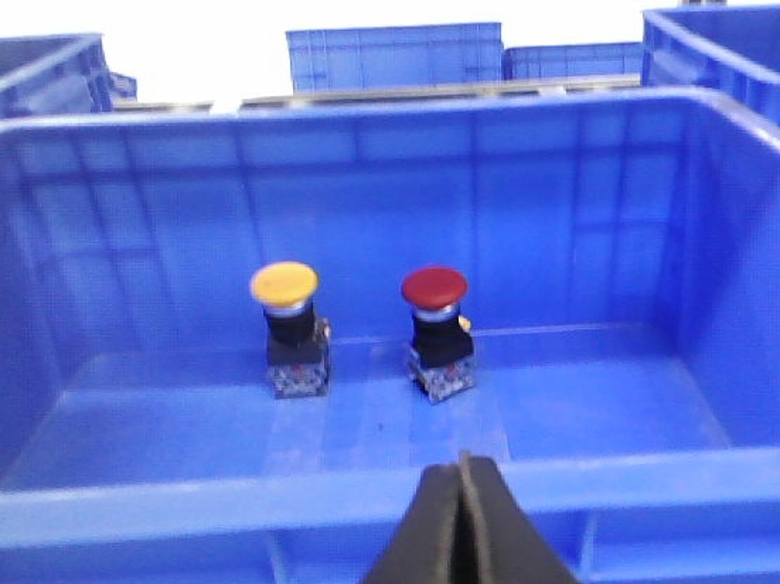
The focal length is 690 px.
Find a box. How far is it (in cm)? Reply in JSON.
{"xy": [50, 74], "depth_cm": 53.8}
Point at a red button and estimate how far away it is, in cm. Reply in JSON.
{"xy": [431, 289], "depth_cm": 38.5}
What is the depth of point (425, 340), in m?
0.397
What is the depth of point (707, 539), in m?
0.163
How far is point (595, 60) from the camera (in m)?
1.251
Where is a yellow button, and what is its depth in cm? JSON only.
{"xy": [283, 283], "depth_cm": 39.1}
